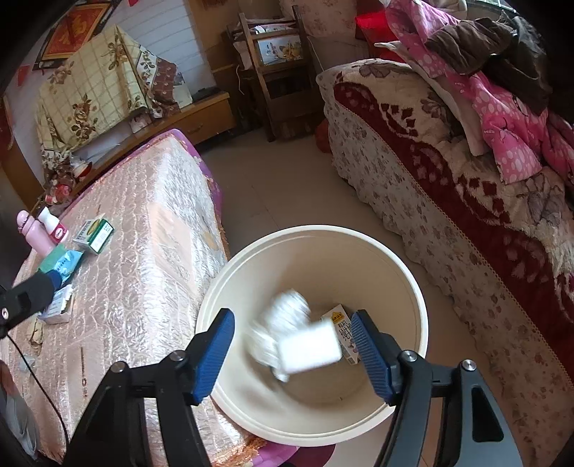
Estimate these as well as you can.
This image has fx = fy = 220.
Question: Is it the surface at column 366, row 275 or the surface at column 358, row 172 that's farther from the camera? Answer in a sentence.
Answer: From the camera's viewpoint, the farther of the surface at column 366, row 275 and the surface at column 358, row 172 is the surface at column 358, row 172.

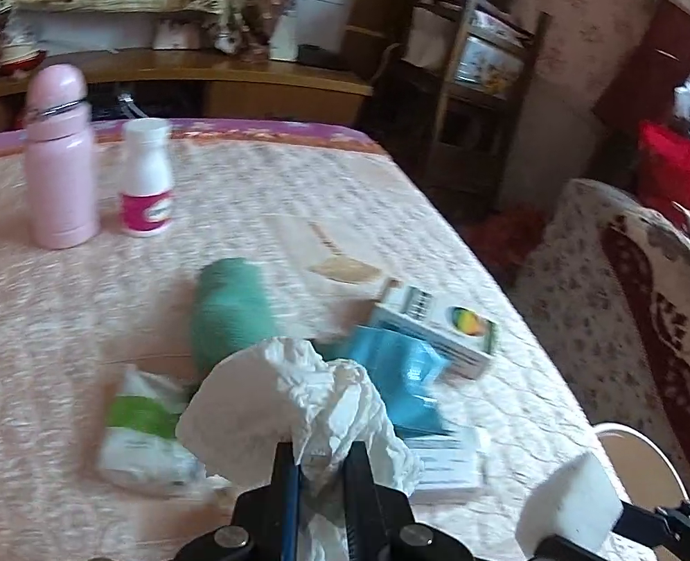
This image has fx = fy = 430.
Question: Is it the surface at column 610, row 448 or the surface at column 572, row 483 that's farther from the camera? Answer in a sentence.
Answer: From the camera's viewpoint, the farther of the surface at column 610, row 448 and the surface at column 572, row 483 is the surface at column 610, row 448.

